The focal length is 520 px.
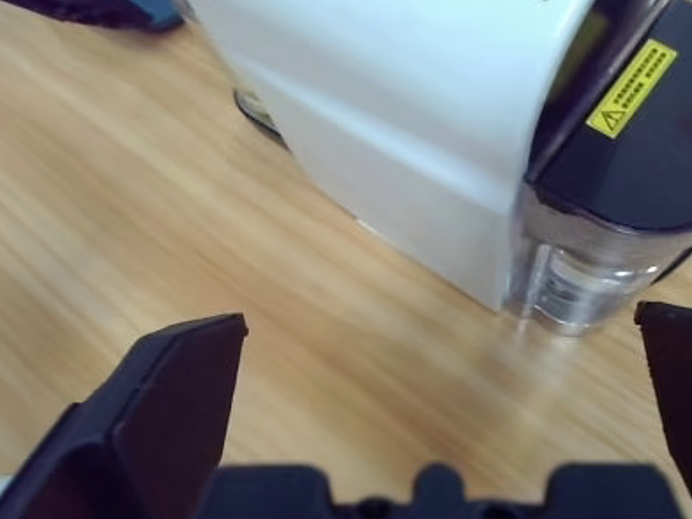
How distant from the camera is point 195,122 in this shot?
0.47 meters

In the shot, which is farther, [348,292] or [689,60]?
[348,292]

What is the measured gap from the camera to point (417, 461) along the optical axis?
322 mm

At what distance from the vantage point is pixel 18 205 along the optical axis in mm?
480

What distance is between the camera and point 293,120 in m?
0.32

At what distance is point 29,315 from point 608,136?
0.42 m

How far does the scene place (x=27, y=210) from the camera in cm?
47.5

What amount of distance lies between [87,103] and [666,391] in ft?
1.70

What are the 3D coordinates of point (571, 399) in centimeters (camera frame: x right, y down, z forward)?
(14.4, 8.9, 31.3)

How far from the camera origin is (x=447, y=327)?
0.35 meters

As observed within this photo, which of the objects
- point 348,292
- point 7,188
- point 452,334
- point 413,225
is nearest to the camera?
point 413,225

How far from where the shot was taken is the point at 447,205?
0.26 meters

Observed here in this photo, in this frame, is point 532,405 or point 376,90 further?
point 532,405

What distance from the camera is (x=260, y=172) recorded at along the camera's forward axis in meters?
0.44

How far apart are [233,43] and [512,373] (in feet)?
0.80

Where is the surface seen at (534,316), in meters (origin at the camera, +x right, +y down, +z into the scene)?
(0.124, 0.037, 0.334)

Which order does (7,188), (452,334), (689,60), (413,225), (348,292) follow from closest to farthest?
(689,60) → (413,225) → (452,334) → (348,292) → (7,188)

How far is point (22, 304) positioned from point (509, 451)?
37.8 centimetres

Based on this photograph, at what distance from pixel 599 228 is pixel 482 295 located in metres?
0.15

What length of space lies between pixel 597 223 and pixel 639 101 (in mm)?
52

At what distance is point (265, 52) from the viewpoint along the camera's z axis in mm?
273

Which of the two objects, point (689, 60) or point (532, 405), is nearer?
point (689, 60)

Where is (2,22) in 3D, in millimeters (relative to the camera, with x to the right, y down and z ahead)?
(-310, -213, 570)
